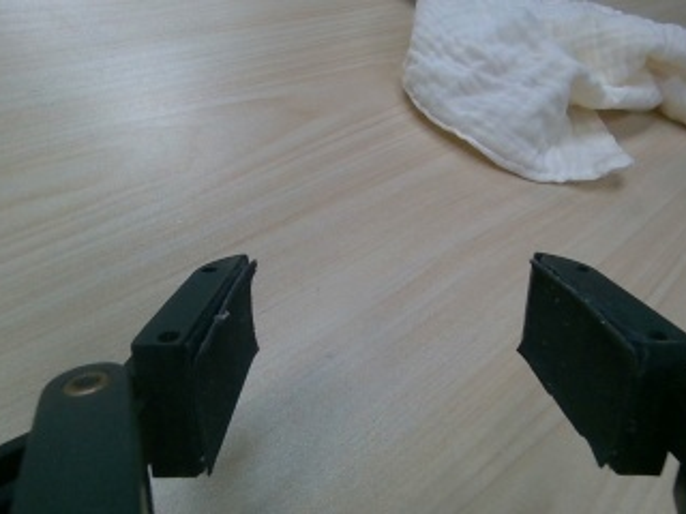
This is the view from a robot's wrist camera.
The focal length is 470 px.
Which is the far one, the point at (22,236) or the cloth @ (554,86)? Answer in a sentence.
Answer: Seen from the camera, of the point at (22,236) and the cloth @ (554,86) the further one is the cloth @ (554,86).
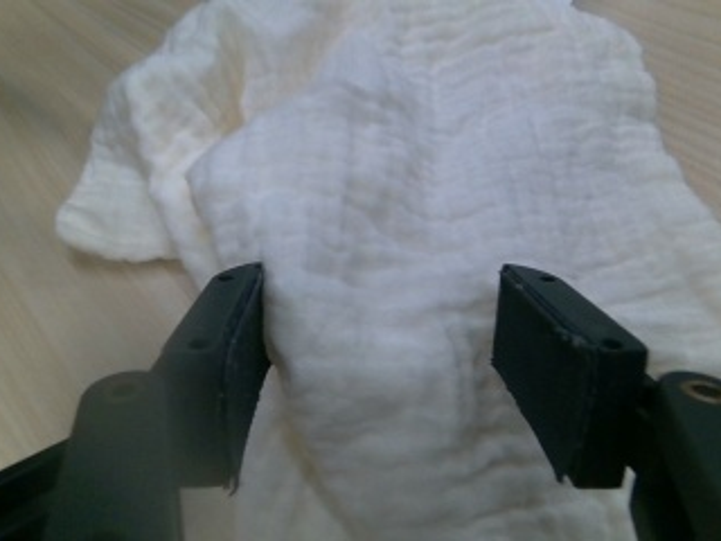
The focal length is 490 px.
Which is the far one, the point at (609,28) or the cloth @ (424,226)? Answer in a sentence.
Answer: Seen from the camera, of the point at (609,28) and the cloth @ (424,226) the further one is the point at (609,28).
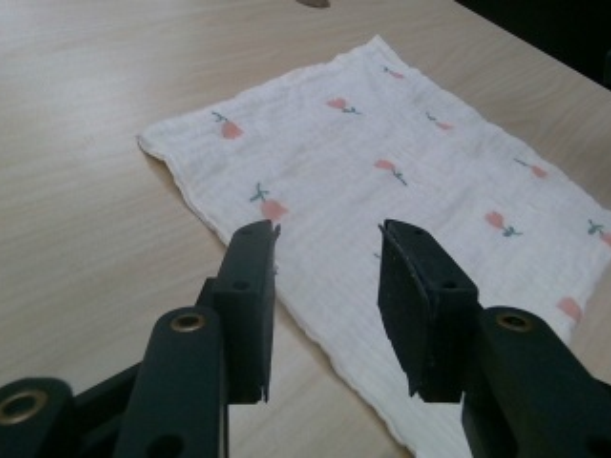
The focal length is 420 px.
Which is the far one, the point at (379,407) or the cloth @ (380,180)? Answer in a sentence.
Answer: Seen from the camera, of the point at (379,407) and the cloth @ (380,180) the further one is the cloth @ (380,180).
